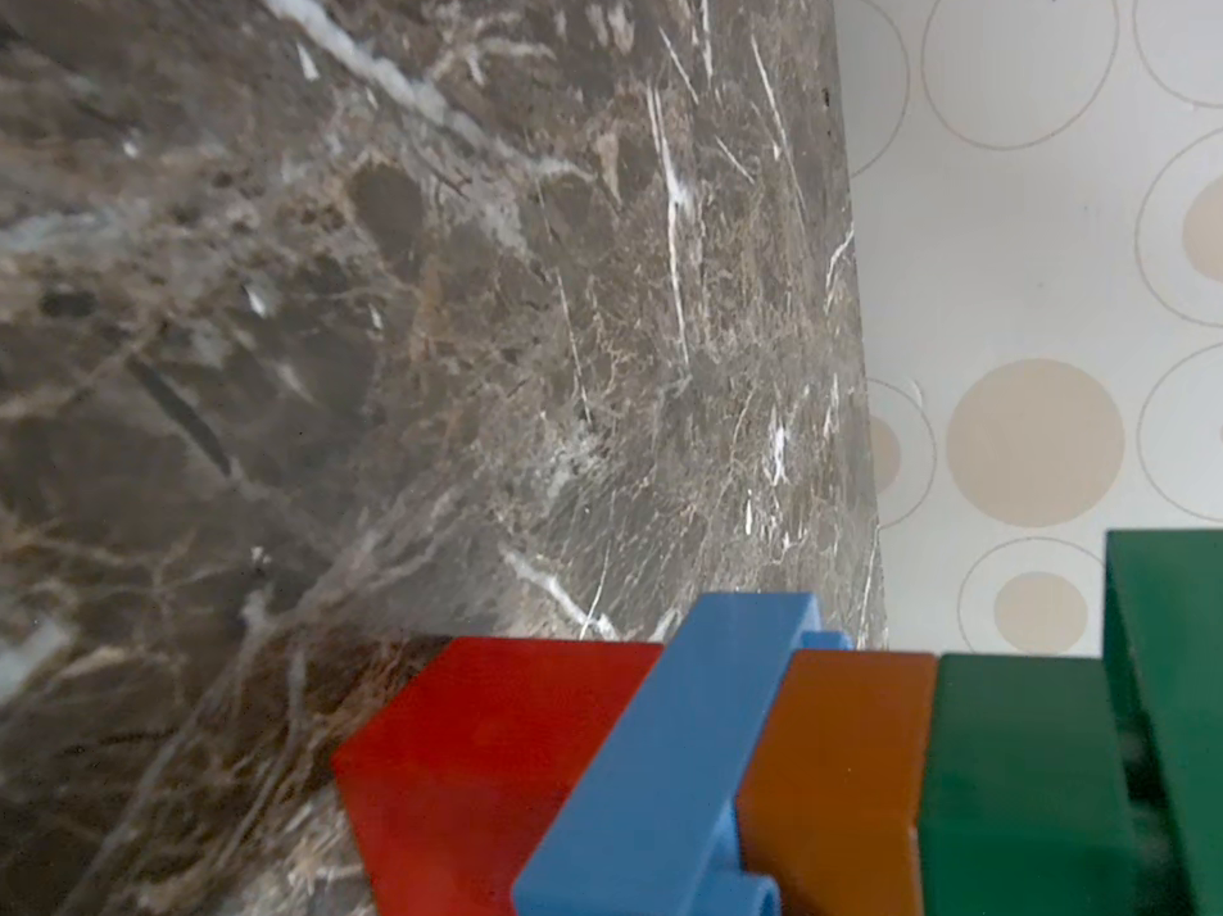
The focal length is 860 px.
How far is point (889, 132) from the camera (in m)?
0.54
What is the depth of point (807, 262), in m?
0.39
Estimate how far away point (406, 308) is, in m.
0.14
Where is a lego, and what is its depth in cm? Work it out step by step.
Pixel: (829, 793)
Edge pixels: (742, 859), (918, 859)
Span in the image = 918 - 742 = 176 px
Actual span ≈ 1.8 cm
Distance = focal length · actual span / span in the image = 860 · 1.8 / 176 = 8.8 cm
